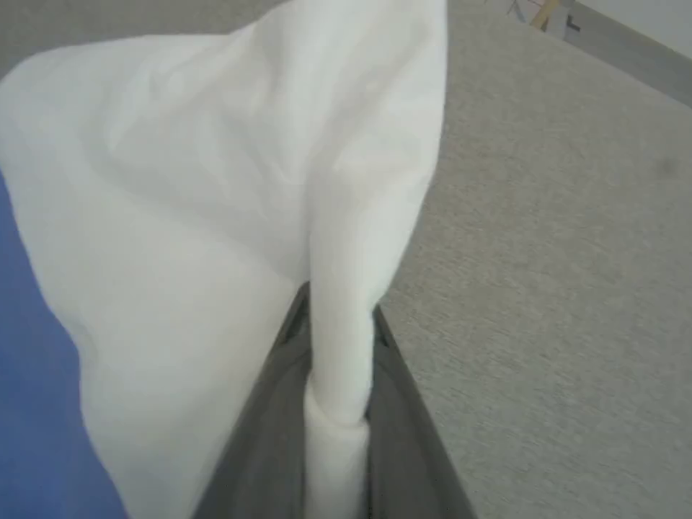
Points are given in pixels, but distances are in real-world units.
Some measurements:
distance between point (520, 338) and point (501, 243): 1.9 inches.
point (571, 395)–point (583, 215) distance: 3.9 inches.
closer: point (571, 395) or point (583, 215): Point (571, 395).
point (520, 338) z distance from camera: 6.8 inches.
